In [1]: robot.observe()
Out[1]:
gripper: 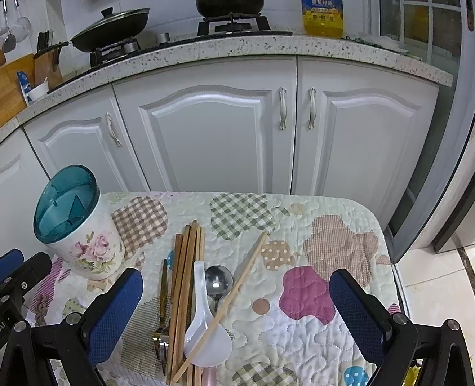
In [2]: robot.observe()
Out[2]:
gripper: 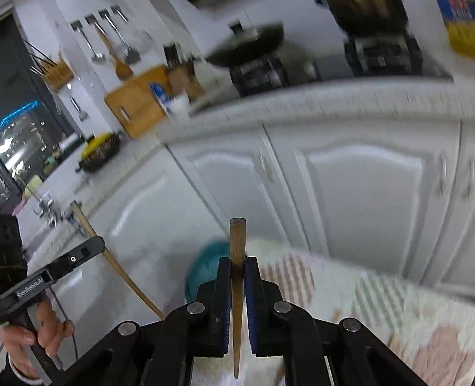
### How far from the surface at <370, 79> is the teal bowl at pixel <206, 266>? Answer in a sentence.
The actual distance between the teal bowl at pixel <206, 266> and the surface at <370, 79> is close to 46.4 cm.

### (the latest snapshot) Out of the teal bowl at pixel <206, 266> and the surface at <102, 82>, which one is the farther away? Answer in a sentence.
Of the teal bowl at pixel <206, 266> and the surface at <102, 82>, the more distant from the viewpoint is the surface at <102, 82>.

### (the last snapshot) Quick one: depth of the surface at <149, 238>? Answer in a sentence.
Seen from the camera, the surface at <149, 238> lies at a depth of 78.0 cm.

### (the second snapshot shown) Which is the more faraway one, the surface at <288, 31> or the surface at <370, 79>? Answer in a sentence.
Of the surface at <288, 31> and the surface at <370, 79>, the one with the larger depth is the surface at <288, 31>.

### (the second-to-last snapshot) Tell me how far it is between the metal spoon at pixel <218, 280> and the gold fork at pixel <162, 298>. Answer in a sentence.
From the metal spoon at pixel <218, 280> to the gold fork at pixel <162, 298> it is 8.0 cm.

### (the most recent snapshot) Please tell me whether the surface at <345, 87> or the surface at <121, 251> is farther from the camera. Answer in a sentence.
Of the pair the surface at <345, 87> and the surface at <121, 251>, the one farther out is the surface at <121, 251>.

